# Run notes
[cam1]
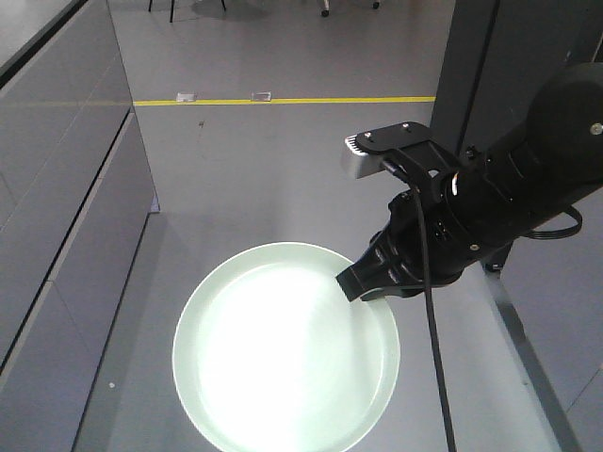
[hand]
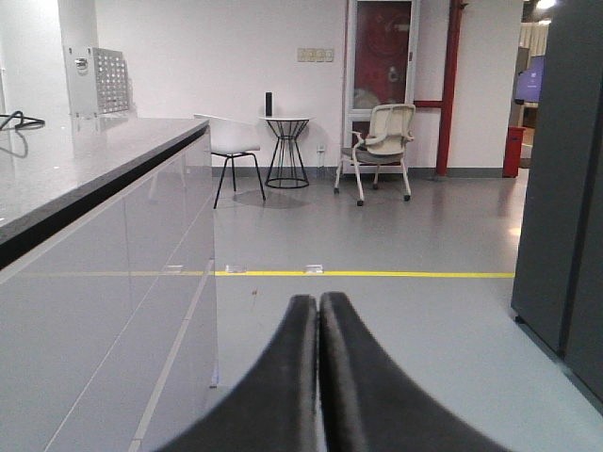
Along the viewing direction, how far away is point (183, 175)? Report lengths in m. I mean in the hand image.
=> 1.134
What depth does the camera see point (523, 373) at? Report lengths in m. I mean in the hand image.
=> 1.867
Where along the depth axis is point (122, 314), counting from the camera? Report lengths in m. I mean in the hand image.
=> 0.718
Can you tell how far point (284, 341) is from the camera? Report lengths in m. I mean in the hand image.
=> 0.095
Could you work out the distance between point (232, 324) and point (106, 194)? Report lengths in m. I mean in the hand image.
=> 1.654
